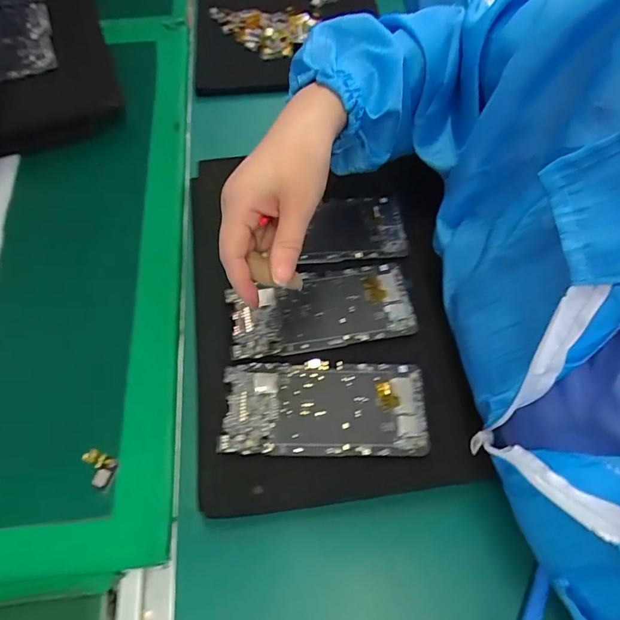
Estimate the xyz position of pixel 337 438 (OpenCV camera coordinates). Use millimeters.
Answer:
(21, 98, 357)

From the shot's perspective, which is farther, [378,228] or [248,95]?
[248,95]

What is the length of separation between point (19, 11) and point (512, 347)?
0.741 metres

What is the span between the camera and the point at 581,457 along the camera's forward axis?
235 mm

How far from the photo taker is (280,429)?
0.360 meters

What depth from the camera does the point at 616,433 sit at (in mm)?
233

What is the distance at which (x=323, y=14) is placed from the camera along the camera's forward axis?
0.628m

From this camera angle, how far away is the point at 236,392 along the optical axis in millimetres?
375

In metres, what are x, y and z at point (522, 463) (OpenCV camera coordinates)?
(0.115, 0.083, 0.255)

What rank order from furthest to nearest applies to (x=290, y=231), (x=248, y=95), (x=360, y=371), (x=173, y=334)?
(x=248, y=95) → (x=173, y=334) → (x=360, y=371) → (x=290, y=231)

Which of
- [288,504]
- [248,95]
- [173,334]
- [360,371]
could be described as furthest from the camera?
[248,95]

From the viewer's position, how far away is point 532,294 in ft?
0.956

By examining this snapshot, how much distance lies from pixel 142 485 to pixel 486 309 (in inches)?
11.51

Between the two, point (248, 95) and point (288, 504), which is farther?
point (248, 95)

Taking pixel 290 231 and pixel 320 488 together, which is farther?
pixel 320 488

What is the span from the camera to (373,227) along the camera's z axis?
44.5 centimetres

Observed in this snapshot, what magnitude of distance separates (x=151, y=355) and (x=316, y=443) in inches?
6.92

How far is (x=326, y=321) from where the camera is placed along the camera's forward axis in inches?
15.80

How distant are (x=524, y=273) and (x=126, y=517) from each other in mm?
332

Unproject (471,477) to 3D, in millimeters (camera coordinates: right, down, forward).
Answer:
(121, 125, 351)

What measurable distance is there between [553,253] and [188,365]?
0.317m

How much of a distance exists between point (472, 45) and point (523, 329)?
21.5 centimetres

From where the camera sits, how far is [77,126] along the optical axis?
20.42 inches
